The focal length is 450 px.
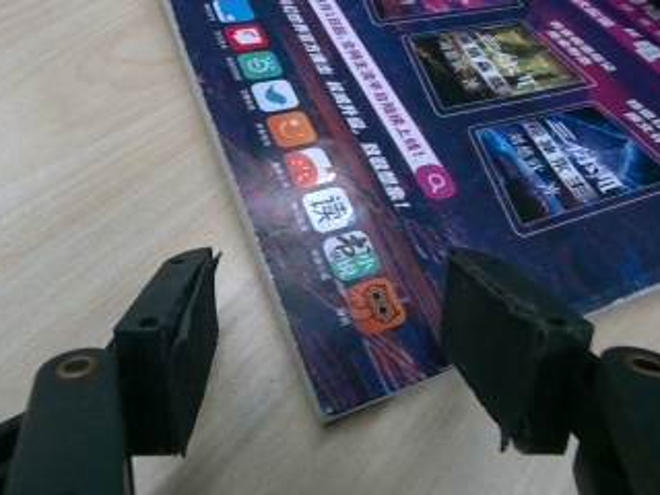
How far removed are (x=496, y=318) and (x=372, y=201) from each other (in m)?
0.06

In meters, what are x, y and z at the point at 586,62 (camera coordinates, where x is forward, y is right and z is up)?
(0.184, 0.101, 0.073)

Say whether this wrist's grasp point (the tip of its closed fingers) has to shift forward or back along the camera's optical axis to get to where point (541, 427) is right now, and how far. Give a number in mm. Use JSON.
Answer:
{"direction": "back", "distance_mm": 42}

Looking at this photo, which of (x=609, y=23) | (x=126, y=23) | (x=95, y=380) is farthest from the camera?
(x=609, y=23)

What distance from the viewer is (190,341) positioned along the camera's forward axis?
7.3 centimetres

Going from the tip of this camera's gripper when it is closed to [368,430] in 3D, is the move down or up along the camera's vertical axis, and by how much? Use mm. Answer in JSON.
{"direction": "down", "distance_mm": 36}

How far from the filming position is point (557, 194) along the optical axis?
0.15m

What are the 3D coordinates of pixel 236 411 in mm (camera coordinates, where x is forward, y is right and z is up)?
(103, -22, -38)

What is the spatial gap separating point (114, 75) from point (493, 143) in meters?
0.13

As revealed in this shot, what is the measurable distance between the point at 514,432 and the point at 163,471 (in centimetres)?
7.1

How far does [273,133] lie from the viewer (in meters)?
0.14

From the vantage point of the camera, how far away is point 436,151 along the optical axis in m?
0.14

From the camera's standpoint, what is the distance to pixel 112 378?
0.06 m

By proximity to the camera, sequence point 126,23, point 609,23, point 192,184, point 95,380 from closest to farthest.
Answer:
point 95,380, point 192,184, point 126,23, point 609,23

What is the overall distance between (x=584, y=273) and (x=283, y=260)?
3.42 inches

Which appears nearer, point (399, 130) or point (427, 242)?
point (427, 242)

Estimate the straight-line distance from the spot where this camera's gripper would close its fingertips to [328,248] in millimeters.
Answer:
13

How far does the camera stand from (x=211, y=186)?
0.13 meters

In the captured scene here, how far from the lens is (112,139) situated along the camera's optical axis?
0.442ft

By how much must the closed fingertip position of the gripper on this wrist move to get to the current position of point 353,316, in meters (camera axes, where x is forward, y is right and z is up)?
(0.003, 0.005, -0.010)

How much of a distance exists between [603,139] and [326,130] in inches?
3.89

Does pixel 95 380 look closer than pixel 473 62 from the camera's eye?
Yes

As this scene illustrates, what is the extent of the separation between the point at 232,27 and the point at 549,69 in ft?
0.40

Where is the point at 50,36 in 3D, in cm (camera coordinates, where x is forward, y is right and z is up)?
(15.2, -10.0, 7.6)

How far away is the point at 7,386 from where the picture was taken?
0.316 feet

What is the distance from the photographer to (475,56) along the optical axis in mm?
175
